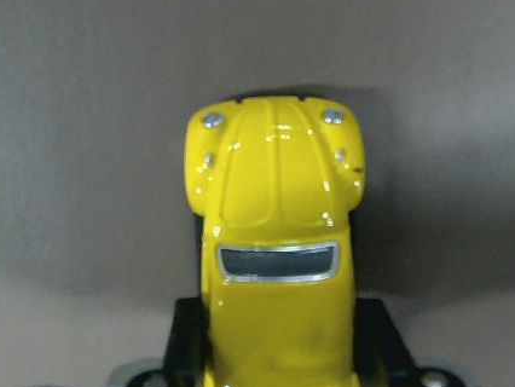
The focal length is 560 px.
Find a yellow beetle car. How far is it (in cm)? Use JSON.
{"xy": [275, 234], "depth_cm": 13.7}
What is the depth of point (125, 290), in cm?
17.7
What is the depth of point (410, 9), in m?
0.162
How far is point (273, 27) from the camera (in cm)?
16.4
